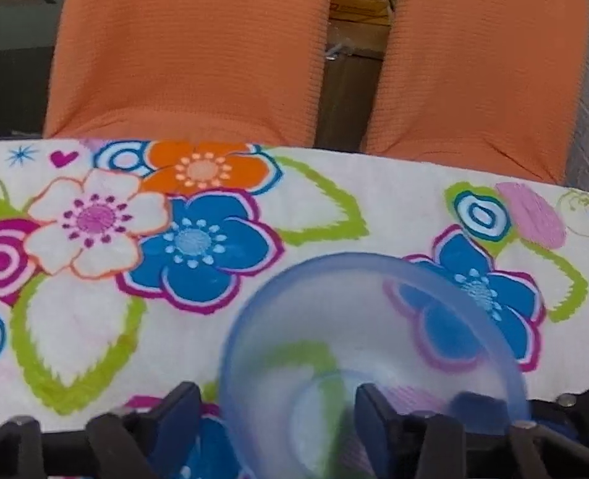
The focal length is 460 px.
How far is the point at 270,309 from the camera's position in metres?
0.15

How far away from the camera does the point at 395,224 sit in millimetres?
237

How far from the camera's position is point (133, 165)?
0.23 meters

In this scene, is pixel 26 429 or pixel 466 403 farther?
pixel 466 403

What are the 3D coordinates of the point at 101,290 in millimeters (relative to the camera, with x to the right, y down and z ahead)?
(-81, 20, 180)

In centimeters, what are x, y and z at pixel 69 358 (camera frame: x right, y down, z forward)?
(-8.7, 4.4, 15.8)

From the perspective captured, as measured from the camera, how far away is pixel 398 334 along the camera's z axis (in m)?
0.17

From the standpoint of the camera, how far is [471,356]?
0.15 meters

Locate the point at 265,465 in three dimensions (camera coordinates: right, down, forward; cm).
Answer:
(-1.0, 7.6, 14.3)

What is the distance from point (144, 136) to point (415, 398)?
551 mm

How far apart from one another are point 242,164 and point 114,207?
0.236 ft

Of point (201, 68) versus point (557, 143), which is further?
point (557, 143)

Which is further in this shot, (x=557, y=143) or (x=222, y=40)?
(x=557, y=143)

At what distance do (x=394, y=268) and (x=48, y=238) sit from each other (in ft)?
0.50

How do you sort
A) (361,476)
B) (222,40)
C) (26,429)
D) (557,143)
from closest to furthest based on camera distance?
(26,429), (361,476), (222,40), (557,143)

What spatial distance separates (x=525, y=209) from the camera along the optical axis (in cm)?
27.2

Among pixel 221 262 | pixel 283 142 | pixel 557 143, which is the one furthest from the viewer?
pixel 557 143

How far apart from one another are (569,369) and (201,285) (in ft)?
0.60

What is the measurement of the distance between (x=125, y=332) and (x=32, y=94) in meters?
1.25

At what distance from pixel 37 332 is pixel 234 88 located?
0.51 metres

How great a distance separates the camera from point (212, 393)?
6.31 inches

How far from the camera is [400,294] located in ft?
0.54

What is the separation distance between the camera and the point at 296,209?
0.23m
